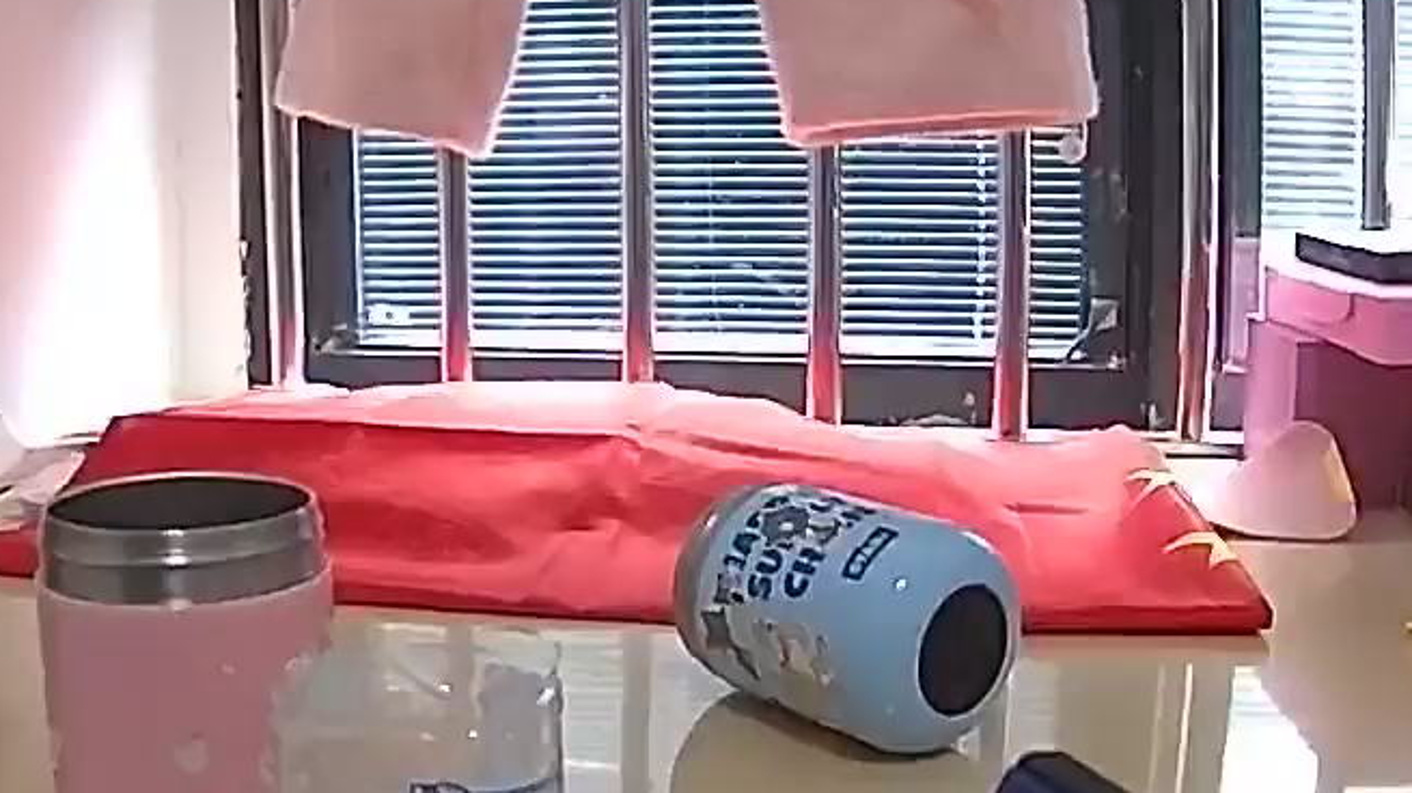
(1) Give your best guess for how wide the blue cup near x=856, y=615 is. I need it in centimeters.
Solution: Approximately 7.7 centimeters.
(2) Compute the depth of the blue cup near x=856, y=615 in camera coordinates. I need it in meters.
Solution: Around 0.518 meters.
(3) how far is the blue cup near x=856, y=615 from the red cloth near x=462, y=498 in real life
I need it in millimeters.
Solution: It's about 362 millimeters.
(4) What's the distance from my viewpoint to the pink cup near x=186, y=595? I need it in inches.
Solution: Maybe 15.7 inches.
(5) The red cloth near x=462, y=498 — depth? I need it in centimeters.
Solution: Roughly 85.5 centimeters from the viewpoint.
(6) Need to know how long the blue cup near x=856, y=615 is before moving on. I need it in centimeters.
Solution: Around 12.8 centimeters long.
